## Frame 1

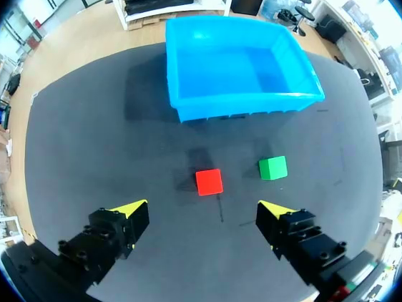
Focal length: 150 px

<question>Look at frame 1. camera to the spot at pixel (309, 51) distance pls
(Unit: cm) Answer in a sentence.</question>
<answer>As far as I can tell, the spot at pixel (309, 51) is 120.7 cm from the camera.</answer>
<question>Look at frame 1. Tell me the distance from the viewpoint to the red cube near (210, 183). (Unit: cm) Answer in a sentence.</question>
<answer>Along the camera's viewing axis, the red cube near (210, 183) is 17.8 cm out.</answer>
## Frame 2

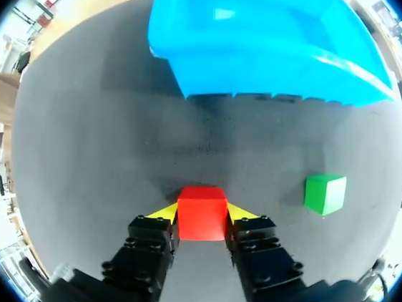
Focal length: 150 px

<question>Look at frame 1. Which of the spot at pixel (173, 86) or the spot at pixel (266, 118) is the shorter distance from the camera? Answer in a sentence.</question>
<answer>Of the spot at pixel (173, 86) and the spot at pixel (266, 118), the lower depth value goes to the spot at pixel (173, 86).</answer>
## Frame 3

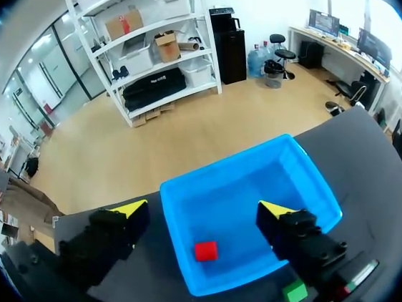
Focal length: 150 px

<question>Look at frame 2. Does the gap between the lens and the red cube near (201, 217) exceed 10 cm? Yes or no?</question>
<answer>No.</answer>
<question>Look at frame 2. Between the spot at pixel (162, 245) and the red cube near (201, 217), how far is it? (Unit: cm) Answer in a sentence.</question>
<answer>distance from the red cube near (201, 217) to the spot at pixel (162, 245) is roughly 3.1 cm</answer>
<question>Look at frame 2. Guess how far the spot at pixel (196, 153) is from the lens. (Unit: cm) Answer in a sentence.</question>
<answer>The distance between the lens and the spot at pixel (196, 153) is 11.1 cm.</answer>
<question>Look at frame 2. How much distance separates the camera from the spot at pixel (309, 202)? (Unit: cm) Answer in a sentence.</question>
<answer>Looking through the camera, the spot at pixel (309, 202) is about 10.4 cm away.</answer>
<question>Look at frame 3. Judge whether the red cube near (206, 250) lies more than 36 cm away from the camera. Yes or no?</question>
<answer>No.</answer>
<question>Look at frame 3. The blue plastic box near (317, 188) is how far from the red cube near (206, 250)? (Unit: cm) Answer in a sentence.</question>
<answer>distance from the red cube near (206, 250) to the blue plastic box near (317, 188) is roughly 18.7 cm</answer>
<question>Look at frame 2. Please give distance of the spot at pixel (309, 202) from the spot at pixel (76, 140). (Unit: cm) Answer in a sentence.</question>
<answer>The Euclidean distance from the spot at pixel (309, 202) to the spot at pixel (76, 140) measures 22.7 cm.</answer>
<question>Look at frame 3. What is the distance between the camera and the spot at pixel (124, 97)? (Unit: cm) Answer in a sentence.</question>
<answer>The depth of the spot at pixel (124, 97) is 141.0 cm.</answer>
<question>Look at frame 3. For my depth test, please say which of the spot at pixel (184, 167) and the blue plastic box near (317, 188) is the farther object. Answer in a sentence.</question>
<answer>In terms of distance to the camera, between the spot at pixel (184, 167) and the blue plastic box near (317, 188) the larger belongs to the spot at pixel (184, 167).</answer>
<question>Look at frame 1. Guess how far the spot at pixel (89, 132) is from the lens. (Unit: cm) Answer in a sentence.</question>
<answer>From where the picture was taken, the spot at pixel (89, 132) is about 20.1 cm away.</answer>
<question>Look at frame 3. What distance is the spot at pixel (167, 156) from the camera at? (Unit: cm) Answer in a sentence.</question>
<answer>The spot at pixel (167, 156) sits 127.8 cm from the camera.</answer>
